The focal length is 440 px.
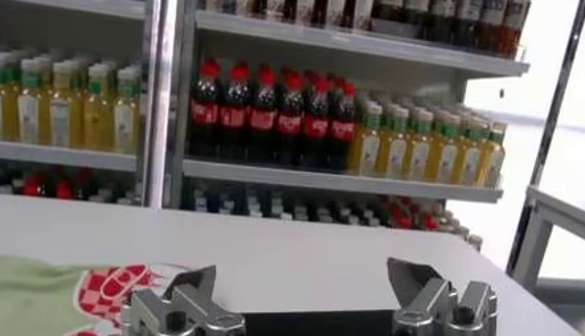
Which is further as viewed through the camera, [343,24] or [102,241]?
[343,24]

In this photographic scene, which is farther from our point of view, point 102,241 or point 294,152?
point 294,152

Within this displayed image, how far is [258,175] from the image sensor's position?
3.636 feet

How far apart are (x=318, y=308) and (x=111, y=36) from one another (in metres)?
1.203

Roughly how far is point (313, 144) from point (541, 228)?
59.5cm

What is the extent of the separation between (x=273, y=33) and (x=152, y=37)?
29.2cm

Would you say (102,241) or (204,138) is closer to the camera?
(102,241)

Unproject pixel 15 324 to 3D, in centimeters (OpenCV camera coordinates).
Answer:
(-19.5, 11.0, 30.6)

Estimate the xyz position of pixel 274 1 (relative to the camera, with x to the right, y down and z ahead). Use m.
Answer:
(-0.043, -0.403, 1.077)

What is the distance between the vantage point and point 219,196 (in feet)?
4.310

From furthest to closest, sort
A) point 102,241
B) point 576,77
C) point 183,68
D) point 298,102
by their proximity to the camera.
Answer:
point 576,77 > point 298,102 > point 183,68 > point 102,241

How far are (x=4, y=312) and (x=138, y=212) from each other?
246 mm

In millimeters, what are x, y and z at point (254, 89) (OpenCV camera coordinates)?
(-96, -200, 1125)

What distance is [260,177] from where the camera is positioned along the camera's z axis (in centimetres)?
111.0

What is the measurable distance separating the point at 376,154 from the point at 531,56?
0.955 metres

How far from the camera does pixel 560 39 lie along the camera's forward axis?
1.687m

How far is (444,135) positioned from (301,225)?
2.420ft

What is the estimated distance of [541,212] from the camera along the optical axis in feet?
3.397

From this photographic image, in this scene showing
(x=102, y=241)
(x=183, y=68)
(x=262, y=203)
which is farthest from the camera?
(x=262, y=203)

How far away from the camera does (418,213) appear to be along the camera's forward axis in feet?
4.390

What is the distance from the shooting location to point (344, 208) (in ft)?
4.407

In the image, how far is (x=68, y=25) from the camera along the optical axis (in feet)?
4.253

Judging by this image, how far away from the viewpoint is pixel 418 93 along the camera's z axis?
1.518 m
